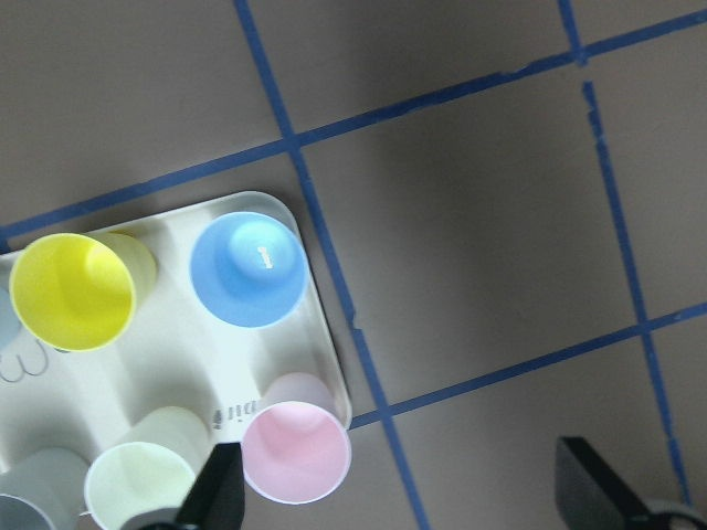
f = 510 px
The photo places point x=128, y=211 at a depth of 39 centimetres.
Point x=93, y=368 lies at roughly 41 centimetres from the camera.
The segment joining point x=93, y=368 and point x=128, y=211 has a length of 13 centimetres.
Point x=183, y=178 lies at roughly 39 centimetres from the camera.
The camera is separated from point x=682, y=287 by 42 centimetres.
